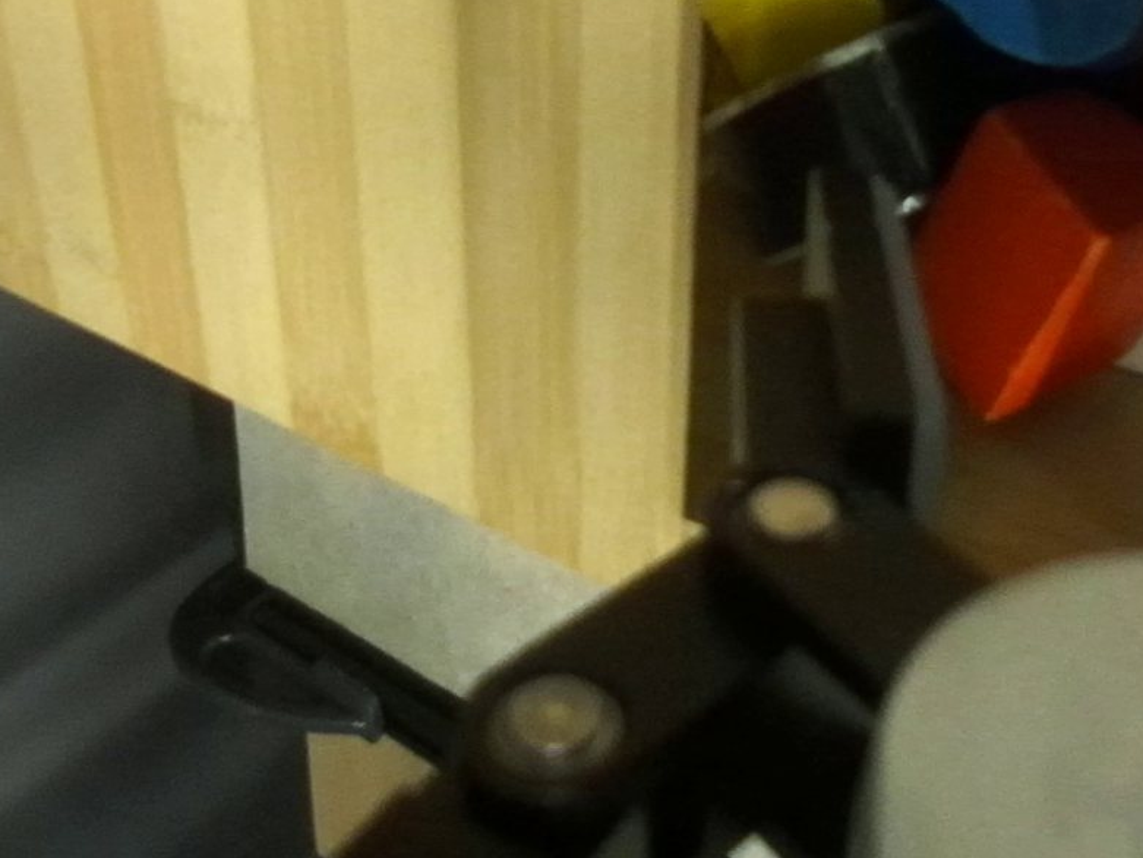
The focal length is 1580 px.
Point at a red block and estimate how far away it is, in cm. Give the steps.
Position in the image: (1072, 195)
Edge pixels: (963, 399), (1125, 115)
Size in pixels = sqrt((1125 - 963)**2 + (399 - 115)**2) = 327 px
Real size ~ 5.2 cm
Distance = focal length * real size / size in pixels = 1580 * 5.2 / 327 = 25.1 cm
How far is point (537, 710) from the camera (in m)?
0.102
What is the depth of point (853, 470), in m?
0.117
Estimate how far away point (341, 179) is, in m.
0.248
